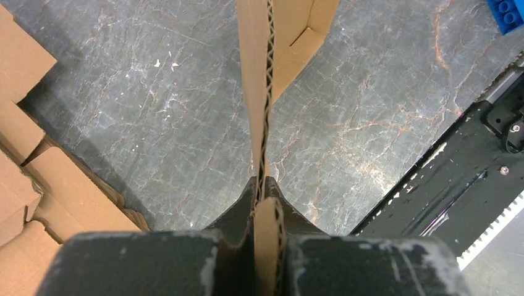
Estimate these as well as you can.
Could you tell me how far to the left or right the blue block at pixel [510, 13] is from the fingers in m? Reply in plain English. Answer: Roughly 0.310m right for the blue block at pixel [510, 13].
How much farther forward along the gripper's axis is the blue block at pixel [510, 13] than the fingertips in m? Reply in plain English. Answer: 0.261m more.
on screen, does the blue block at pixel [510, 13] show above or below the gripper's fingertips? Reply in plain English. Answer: In the image, the blue block at pixel [510, 13] is above the gripper's fingertips.
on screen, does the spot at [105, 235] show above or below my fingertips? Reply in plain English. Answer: The spot at [105, 235] appears below the fingertips in the image.
